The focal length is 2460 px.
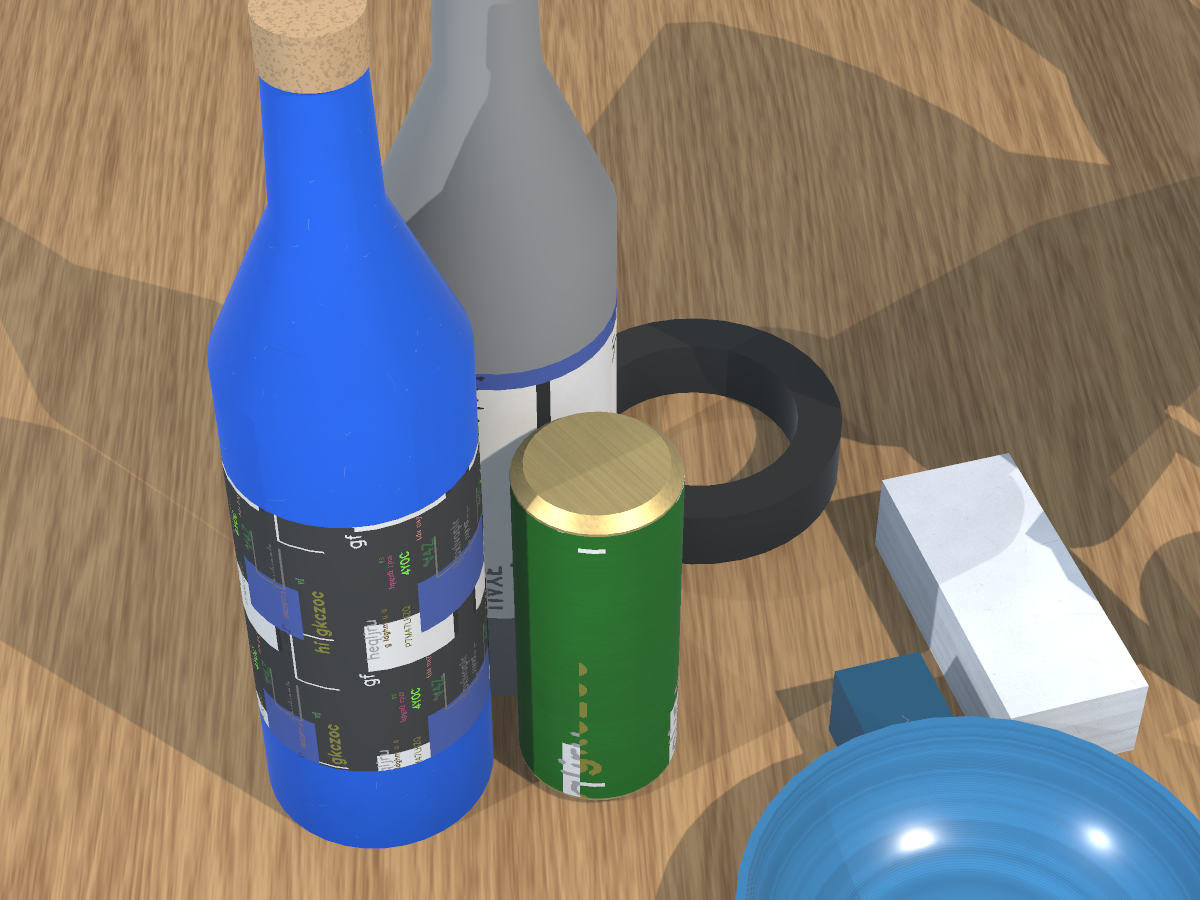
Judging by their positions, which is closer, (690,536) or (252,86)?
(690,536)

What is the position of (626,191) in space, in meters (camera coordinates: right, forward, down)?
(0.011, 1.055, -0.111)

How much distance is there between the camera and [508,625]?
82.6 cm

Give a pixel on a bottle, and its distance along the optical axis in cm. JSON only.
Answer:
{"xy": [351, 463], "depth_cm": 68.3}

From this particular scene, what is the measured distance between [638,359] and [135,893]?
0.933 feet

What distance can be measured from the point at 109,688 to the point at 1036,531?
0.328 m

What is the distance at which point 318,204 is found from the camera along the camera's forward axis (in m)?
0.648

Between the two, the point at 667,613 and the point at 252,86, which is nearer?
the point at 667,613

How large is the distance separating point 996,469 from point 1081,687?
4.09 inches

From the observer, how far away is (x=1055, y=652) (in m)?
0.822

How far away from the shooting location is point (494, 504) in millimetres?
786

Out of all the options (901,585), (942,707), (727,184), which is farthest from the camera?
(727,184)

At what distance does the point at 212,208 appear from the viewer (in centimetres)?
104.6

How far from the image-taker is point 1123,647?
2.701 feet

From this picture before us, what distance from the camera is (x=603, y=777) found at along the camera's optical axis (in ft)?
2.642

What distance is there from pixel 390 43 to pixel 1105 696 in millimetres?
497

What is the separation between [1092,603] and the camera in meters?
0.838

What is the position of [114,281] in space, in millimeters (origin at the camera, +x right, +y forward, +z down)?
(-199, 1012, -69)

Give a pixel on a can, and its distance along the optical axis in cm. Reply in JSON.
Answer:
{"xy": [597, 602], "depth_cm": 74.7}
